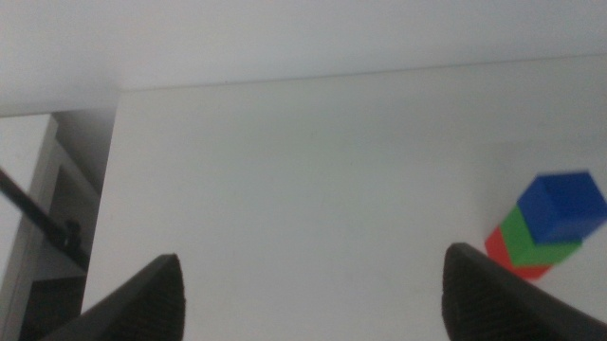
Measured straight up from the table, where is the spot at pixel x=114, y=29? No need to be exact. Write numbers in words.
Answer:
one hundred twenty millimetres
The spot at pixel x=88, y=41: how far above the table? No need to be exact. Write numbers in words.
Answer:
one hundred five millimetres
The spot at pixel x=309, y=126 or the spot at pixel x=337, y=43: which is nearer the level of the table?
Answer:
the spot at pixel x=309, y=126
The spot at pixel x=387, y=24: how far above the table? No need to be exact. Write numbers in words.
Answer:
ninety-one millimetres
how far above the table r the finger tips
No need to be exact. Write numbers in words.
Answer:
three hundred sixty-nine millimetres
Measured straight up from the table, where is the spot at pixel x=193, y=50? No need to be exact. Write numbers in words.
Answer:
seventy-three millimetres
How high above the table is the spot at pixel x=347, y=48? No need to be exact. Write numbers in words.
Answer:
fifty-four millimetres
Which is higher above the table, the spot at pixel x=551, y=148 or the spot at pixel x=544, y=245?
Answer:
the spot at pixel x=544, y=245
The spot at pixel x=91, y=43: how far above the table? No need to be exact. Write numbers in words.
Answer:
ninety-nine millimetres
